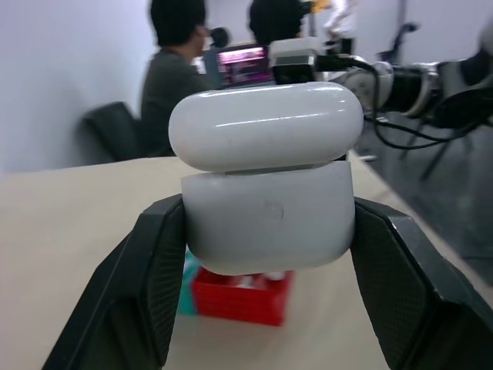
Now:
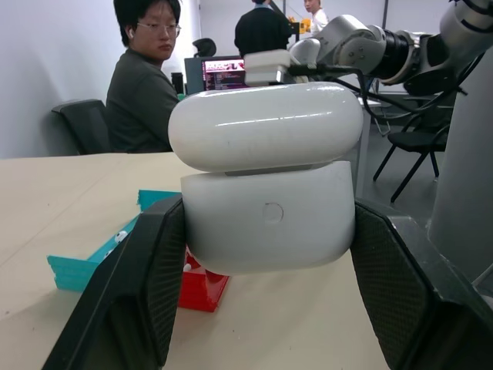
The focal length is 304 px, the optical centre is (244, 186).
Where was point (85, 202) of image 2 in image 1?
[129, 212]
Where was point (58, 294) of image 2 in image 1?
hidden
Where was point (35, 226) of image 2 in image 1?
[88, 241]
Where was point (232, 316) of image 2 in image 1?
[298, 329]
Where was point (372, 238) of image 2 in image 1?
on the gripper
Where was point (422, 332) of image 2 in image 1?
on the gripper
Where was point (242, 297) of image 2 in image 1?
[304, 307]
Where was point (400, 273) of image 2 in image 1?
on the gripper
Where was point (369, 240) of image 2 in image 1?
on the gripper
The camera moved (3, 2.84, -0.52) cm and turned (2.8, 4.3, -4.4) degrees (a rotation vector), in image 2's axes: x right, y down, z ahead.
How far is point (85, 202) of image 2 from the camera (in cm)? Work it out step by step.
In image 1: (129, 212)
Lens distortion: small
With the camera's turn undone = (129, 212) rotated by (-2.8, -4.3, 4.4) degrees = (99, 218)
Disparity in y = 218 − 202 = 16 px
Pixels from centre = 218 − 186 = 32 px
Depth = (focal length × move down − pixels from centre × move ahead) ÷ disparity = (304 × 2.84 − 32 × (-0.52)) ÷ 16 = (863.36 − (-16.64)) ÷ 16 = 880 ÷ 16 = 55.0 cm
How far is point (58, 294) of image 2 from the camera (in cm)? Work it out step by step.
In image 1: hidden, so can't triangulate
Depth ≈ 31.5 cm
